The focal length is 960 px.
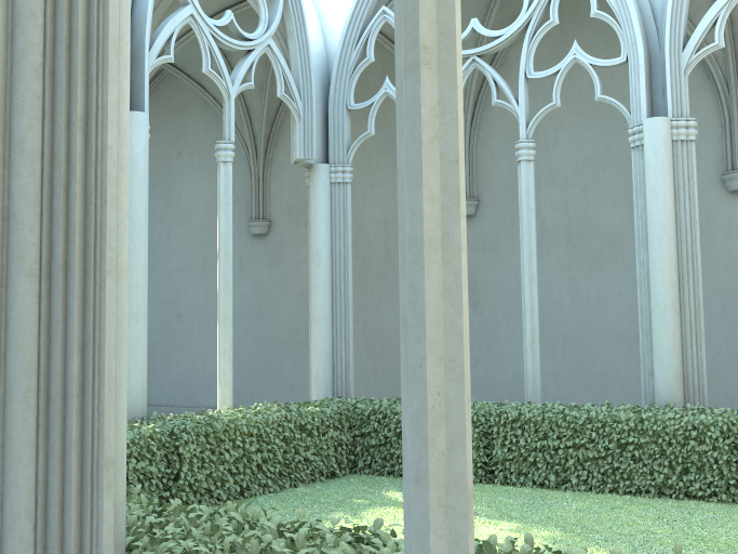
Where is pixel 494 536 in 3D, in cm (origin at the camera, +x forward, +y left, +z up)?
(367, -47, -98)

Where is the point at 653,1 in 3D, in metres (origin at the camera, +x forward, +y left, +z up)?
(11.17, -3.32, 3.22)

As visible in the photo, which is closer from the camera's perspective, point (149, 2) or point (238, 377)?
point (149, 2)

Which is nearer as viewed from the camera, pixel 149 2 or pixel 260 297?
pixel 149 2

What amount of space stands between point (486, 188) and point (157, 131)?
27.0 ft

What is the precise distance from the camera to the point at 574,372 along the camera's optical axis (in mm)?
15609

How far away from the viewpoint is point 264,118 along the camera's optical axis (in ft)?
61.7

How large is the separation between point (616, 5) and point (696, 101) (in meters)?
4.21

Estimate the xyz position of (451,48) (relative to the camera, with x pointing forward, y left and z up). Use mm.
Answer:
(2687, -231, 645)

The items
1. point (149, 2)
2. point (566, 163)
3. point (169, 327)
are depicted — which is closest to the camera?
point (149, 2)

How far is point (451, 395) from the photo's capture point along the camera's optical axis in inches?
103

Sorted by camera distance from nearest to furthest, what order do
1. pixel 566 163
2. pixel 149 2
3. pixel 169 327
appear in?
pixel 149 2 → pixel 566 163 → pixel 169 327

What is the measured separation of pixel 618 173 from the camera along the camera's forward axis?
1535 centimetres

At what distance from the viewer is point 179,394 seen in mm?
20260

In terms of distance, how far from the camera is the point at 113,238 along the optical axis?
11.3 ft

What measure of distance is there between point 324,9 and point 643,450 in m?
8.12

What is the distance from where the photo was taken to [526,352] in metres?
11.5

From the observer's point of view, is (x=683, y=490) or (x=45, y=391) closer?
(x=45, y=391)

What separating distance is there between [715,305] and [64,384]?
41.8ft

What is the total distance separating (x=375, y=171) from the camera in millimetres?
17860

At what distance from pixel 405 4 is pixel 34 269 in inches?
64.6

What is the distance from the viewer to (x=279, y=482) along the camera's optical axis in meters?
10.3

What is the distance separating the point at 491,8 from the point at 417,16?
44.2 feet
